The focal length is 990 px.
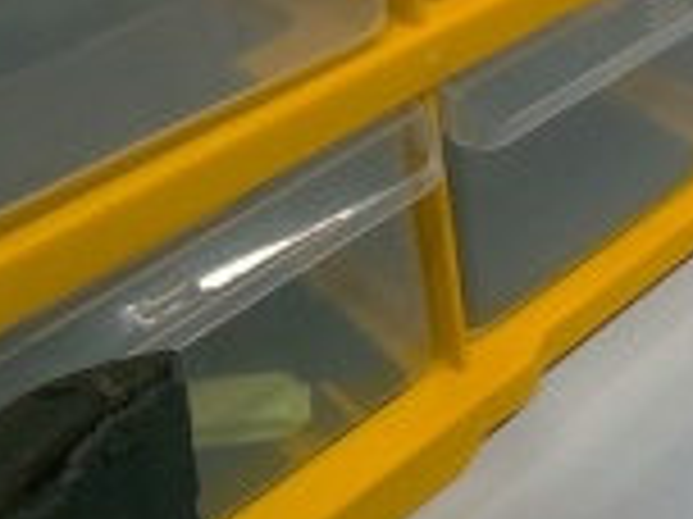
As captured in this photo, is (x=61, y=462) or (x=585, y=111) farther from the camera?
(x=585, y=111)

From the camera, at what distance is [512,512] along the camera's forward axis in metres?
0.24

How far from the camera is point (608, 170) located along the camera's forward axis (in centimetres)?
25.1

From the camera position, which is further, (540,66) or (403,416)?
(403,416)

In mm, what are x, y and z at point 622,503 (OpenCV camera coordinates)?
(68, 61, 238)

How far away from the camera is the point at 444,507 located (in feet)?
0.81

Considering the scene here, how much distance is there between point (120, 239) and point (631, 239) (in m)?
0.16

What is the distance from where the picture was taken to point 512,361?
0.809 feet

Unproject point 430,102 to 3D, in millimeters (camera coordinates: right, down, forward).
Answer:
(16, -29, 190)

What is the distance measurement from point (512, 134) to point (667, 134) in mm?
81

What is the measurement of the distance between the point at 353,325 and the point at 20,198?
78 millimetres

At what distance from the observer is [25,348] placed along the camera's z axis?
0.16 meters

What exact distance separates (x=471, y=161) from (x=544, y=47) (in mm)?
28

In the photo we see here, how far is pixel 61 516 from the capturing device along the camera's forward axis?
75 mm

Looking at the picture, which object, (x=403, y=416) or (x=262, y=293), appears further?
(x=403, y=416)

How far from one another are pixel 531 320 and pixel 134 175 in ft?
0.40

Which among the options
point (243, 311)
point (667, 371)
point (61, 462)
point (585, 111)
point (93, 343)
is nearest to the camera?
point (61, 462)

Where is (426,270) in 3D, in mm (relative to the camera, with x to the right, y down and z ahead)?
(18, 3, 224)

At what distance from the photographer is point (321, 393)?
0.22 metres

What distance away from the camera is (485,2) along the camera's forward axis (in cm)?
18.8

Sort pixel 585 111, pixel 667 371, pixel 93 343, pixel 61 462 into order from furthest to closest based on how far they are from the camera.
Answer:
pixel 667 371 → pixel 585 111 → pixel 93 343 → pixel 61 462

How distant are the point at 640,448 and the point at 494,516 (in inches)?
1.68

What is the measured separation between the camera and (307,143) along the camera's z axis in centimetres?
17.5
